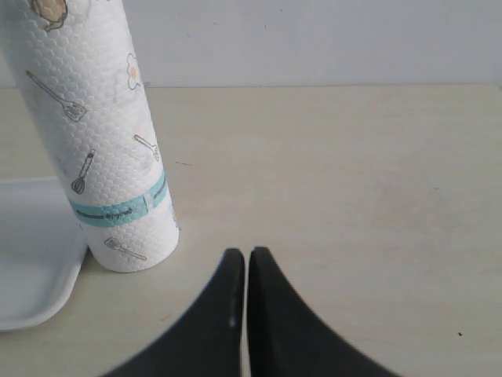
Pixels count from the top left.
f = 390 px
From the camera's view, to sweep the paper towel roll away from the gripper, do you sweep to the right?
Answer: no
If the robot was trying to centre the paper towel roll, did its aim overshoot to the right?
Answer: yes
Would lifting the tray at (42, 245) straight up in the picture leave it on the left side of the image?
Answer: yes
